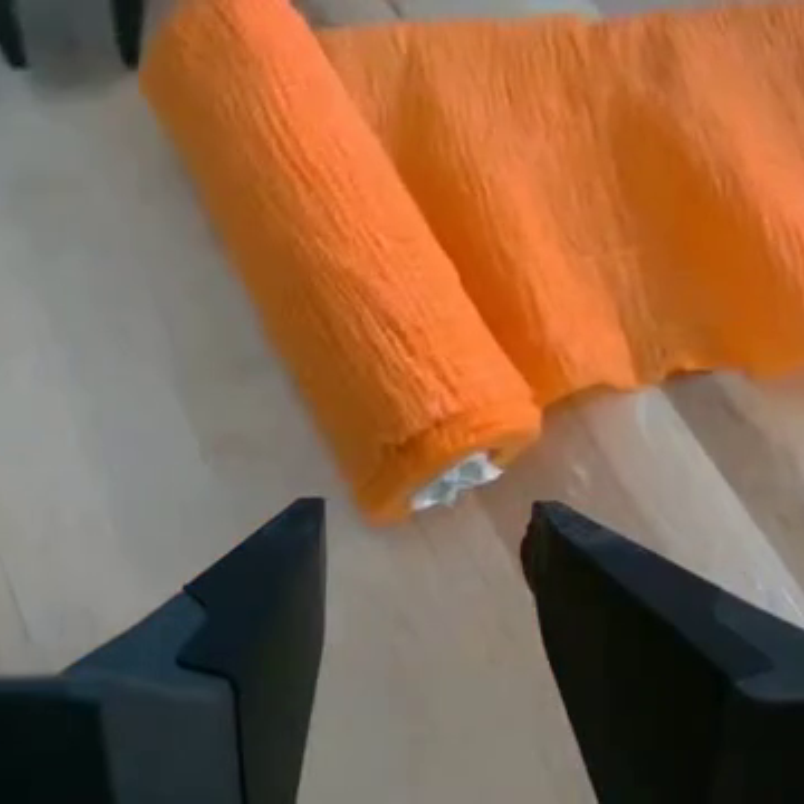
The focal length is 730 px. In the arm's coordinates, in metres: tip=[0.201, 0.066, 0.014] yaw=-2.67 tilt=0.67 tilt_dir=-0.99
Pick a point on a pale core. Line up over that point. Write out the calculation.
Pale core: pixel (458, 479)
Where the gripper would land: (433, 548)
Offset right in the picture: about 0.005 m
Offset up in the picture: about 0.011 m
Picture right, in the arm's axes = (cos(yaw), sin(yaw)) = (cos(-2.67), sin(-2.67)) = (-0.891, -0.454)
Picture up, in the arm's axes = (-sin(yaw), cos(yaw)) = (0.454, -0.891)
Move = offset right * picture right + offset up * picture up = 0.005 * (-0.891, -0.454) + 0.011 * (0.454, -0.891) = (0.001, -0.012) m
Goal = tip + move = (0.201, 0.066) + (0.001, -0.012) = (0.202, 0.054) m
Distance to move = sqrt(0.001^2 + (-0.012)^2) = 0.012 m
Lined up before moving (within 0.02 m)? 0.012 < 0.02, so yes
